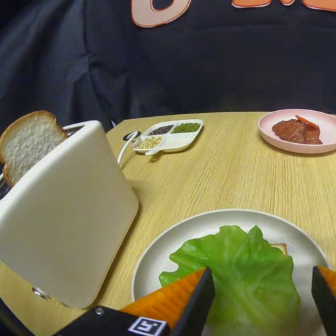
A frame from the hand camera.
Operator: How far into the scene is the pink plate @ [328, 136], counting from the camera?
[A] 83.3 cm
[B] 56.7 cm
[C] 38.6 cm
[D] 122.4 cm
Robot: C
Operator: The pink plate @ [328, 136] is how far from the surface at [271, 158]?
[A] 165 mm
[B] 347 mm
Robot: A
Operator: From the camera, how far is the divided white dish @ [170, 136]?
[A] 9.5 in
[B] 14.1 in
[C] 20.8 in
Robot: C
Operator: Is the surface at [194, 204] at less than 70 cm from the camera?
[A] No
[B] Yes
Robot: B
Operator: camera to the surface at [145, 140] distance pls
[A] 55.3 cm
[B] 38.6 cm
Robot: A
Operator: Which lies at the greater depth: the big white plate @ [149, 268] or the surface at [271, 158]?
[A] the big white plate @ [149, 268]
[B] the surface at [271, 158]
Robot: B
